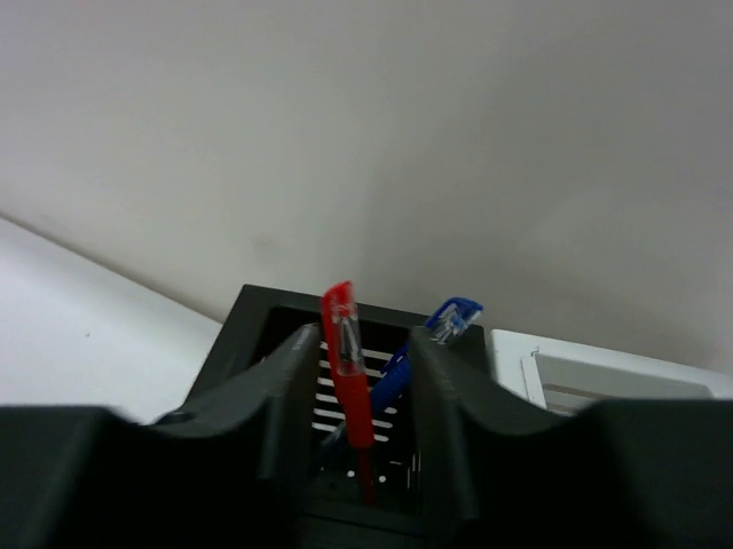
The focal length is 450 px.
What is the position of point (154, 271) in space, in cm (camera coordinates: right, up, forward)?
(-16.5, 0.1, 35.5)

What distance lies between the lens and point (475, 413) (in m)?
0.075

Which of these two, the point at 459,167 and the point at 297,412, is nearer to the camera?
the point at 297,412

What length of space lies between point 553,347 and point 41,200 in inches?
15.74

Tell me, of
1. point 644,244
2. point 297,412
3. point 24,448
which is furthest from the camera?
point 644,244

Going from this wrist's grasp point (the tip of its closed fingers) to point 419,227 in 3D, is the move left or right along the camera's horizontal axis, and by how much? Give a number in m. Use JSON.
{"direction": "right", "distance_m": 0.029}

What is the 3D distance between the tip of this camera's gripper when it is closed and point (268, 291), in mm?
64

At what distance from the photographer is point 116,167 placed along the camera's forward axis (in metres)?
0.305

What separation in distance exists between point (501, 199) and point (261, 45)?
0.436 feet

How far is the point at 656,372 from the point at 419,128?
147 millimetres

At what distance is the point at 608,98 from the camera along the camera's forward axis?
0.165m

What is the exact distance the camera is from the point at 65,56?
0.880ft

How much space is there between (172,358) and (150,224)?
98 millimetres

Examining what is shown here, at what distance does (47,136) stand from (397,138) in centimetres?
26.8

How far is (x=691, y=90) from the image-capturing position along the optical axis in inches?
6.04

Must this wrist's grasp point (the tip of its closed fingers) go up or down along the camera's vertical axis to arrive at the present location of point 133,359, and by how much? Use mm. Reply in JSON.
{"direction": "down", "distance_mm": 40}

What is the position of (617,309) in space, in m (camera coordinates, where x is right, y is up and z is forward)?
(0.119, -0.017, 0.209)

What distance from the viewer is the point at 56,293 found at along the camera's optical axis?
349mm

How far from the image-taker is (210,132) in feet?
0.831

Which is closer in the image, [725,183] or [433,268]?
[725,183]

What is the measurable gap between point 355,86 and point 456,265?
10.1 centimetres

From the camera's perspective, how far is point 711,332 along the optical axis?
0.196 m

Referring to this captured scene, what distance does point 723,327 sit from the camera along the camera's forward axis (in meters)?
0.193

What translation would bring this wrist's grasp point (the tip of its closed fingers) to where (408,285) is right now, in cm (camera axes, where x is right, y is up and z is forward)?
(2.6, 1.4, 10.5)

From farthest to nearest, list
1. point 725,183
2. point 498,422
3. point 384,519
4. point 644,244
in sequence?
1. point 644,244
2. point 725,183
3. point 384,519
4. point 498,422

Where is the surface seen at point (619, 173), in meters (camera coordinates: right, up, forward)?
(0.102, 0.039, 0.177)

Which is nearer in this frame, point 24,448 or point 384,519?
point 24,448
